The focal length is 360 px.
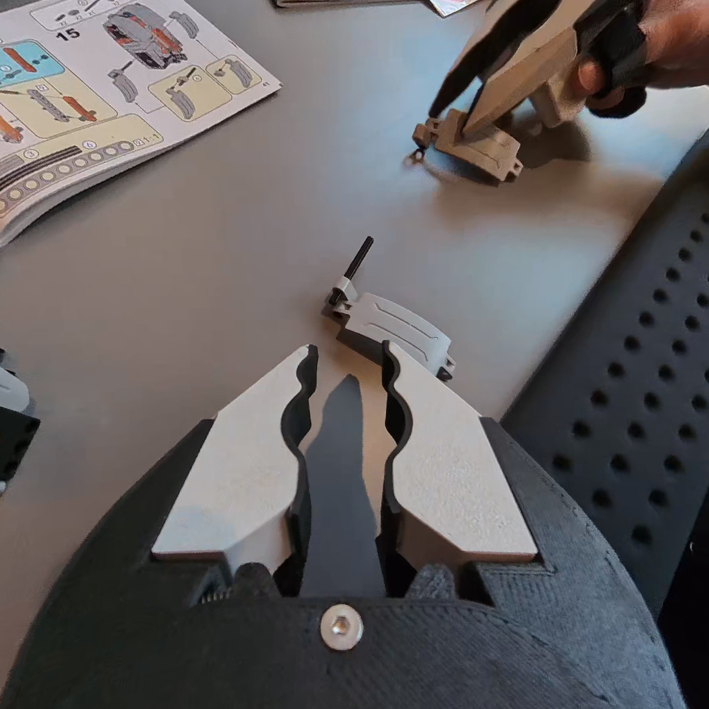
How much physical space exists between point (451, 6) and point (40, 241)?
0.347 metres

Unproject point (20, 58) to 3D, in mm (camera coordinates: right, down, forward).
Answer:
(-180, -159, 203)

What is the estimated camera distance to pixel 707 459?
180 millimetres

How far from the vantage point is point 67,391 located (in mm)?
152

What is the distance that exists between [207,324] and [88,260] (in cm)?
6.4

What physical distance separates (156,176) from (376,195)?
0.404ft

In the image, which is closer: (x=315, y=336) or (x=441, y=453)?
(x=441, y=453)

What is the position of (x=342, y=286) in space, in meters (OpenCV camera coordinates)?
(-0.006, -0.034, 0.182)

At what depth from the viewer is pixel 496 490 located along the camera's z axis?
73 mm

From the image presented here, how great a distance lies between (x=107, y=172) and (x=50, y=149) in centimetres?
2.6

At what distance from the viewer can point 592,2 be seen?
19.2 cm

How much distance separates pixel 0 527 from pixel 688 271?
1.223 ft

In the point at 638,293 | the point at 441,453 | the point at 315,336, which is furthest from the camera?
the point at 638,293

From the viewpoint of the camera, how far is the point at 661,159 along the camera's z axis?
0.297 meters

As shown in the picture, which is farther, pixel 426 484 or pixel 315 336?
pixel 315 336

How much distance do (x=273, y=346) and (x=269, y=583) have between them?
0.132 metres

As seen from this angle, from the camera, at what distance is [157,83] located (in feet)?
0.720

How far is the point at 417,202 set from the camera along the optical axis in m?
0.230

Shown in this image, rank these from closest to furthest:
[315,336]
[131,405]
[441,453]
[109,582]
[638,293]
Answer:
[109,582] → [441,453] → [131,405] → [315,336] → [638,293]

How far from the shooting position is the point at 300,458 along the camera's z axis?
8.5 centimetres

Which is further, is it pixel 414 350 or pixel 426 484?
pixel 414 350

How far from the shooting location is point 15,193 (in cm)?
16.9

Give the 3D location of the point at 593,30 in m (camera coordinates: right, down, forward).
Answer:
(0.123, -0.166, 0.197)
